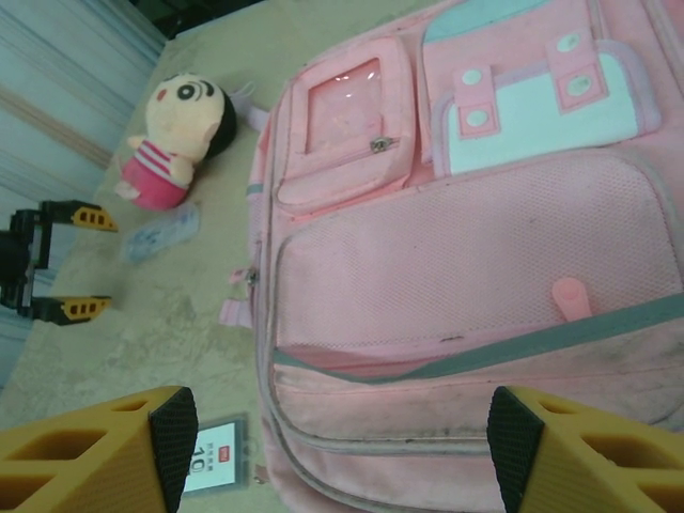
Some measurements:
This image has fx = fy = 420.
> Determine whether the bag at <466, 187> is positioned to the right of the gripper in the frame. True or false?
true
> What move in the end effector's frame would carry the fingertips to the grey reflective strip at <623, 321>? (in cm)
right by 11.6 / down by 3.0 / forward by 7.4
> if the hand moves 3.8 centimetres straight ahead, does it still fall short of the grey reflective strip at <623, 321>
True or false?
true
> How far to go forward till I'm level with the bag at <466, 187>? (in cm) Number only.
17.0
